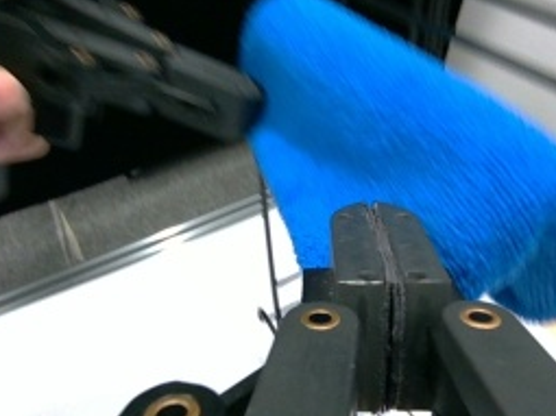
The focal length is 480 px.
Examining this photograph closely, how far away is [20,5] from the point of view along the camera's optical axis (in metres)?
0.189

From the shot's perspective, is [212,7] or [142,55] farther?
[212,7]

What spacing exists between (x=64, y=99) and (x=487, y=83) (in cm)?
163.3

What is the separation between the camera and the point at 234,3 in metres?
1.225

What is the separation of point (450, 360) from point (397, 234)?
31 mm

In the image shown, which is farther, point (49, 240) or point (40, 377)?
point (49, 240)

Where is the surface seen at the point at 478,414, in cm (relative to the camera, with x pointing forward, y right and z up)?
(5.9, 2.6, -2.7)

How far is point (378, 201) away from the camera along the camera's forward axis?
12.8cm

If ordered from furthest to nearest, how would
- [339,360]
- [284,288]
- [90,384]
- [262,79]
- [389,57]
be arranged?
[284,288] → [90,384] → [262,79] → [389,57] → [339,360]

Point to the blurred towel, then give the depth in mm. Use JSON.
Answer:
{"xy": [413, 136], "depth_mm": 129}

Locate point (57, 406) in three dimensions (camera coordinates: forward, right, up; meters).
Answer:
(0.365, -0.160, -0.146)

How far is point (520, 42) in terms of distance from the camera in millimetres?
1386

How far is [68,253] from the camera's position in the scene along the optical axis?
4.469 ft

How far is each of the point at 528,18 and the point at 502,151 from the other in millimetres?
1512

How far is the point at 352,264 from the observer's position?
3.36 inches

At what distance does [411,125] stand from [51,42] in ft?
0.403

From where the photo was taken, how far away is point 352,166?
14.9cm

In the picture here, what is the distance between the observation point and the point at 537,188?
0.335 ft
